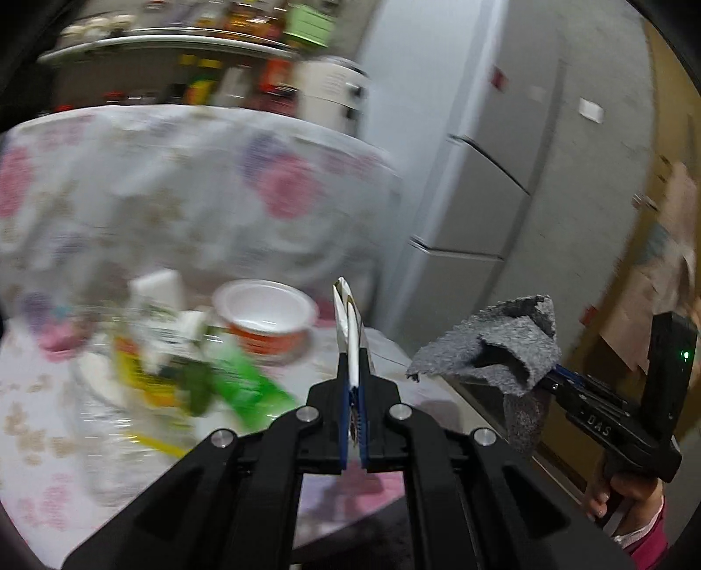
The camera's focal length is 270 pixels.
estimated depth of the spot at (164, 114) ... 9.9 in
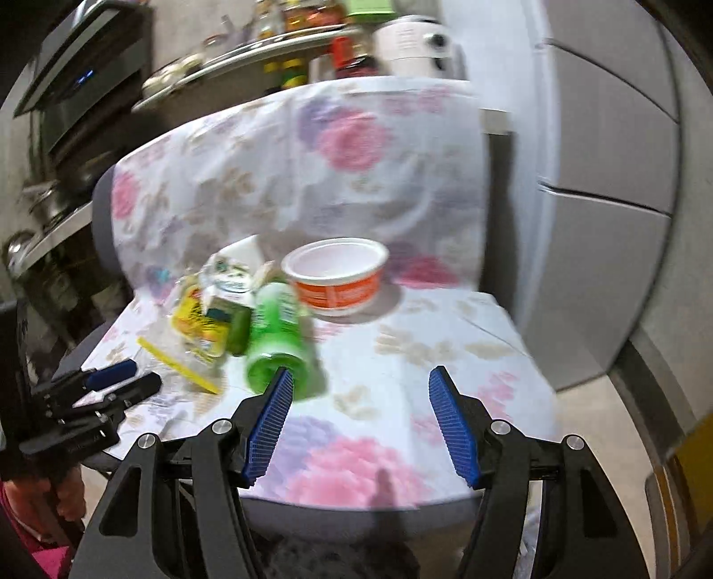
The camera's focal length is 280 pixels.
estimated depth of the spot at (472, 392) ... 9.6 in
